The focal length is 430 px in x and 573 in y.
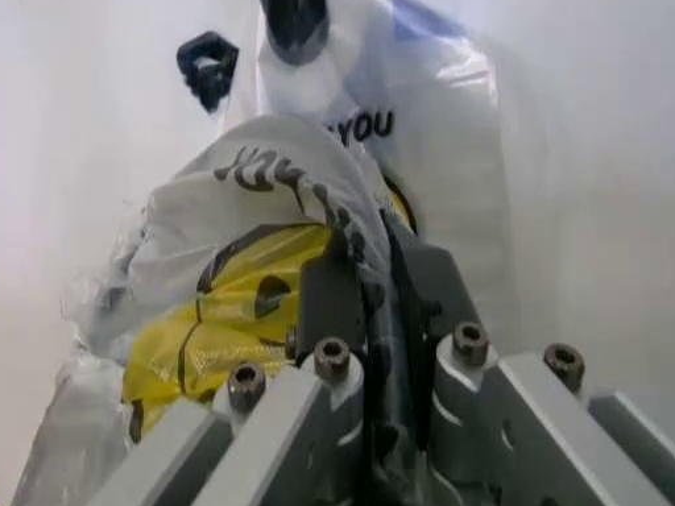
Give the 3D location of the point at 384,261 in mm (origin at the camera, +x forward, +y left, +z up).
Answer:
(121, -13, -2)

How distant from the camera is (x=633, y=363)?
0.422 metres

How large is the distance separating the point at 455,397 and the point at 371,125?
1.009ft

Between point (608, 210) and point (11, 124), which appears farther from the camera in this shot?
point (11, 124)

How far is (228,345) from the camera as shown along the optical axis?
0.430 ft

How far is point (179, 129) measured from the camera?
0.432m

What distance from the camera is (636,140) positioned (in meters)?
0.356

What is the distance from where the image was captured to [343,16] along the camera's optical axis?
0.351m

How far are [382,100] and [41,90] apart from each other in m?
0.370

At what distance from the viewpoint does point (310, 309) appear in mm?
100

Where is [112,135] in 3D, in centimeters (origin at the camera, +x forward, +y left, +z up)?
(44.7, 24.3, 9.6)

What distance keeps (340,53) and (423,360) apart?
0.302 metres

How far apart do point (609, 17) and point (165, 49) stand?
0.384 m

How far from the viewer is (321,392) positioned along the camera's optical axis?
0.078 metres

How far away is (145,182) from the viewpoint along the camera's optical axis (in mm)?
461

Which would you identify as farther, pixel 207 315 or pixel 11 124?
pixel 11 124

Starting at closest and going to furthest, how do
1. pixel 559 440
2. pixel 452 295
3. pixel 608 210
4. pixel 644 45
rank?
pixel 559 440 < pixel 452 295 < pixel 644 45 < pixel 608 210

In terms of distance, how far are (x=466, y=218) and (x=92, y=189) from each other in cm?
40.7

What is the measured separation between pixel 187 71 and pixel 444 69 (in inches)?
9.52

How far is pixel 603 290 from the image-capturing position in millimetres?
404

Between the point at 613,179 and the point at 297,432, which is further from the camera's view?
the point at 613,179

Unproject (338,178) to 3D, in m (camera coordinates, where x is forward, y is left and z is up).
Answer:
(0.132, 0.000, 0.017)

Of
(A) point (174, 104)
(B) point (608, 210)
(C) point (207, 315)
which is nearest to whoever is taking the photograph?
(C) point (207, 315)
